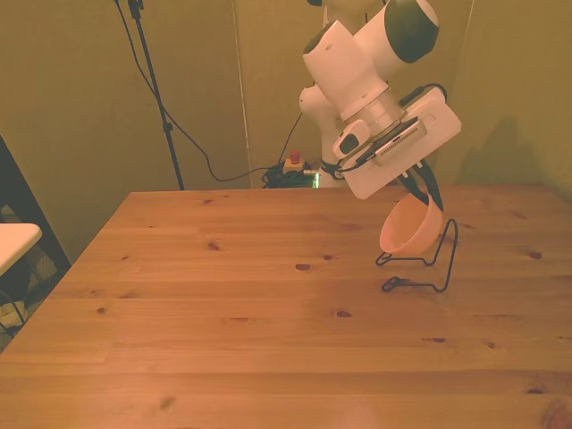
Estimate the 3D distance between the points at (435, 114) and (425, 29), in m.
0.124
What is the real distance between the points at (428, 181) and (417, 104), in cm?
12.6
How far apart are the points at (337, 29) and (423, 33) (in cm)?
12.6
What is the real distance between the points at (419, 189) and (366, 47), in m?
0.242
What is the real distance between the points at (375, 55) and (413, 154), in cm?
16.6
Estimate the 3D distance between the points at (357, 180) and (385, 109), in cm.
12.0
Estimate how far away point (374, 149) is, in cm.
56.8
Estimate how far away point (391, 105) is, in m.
0.532
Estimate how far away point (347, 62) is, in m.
0.513
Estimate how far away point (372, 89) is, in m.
0.525
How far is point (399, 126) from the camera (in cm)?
54.9
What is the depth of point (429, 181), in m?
0.582
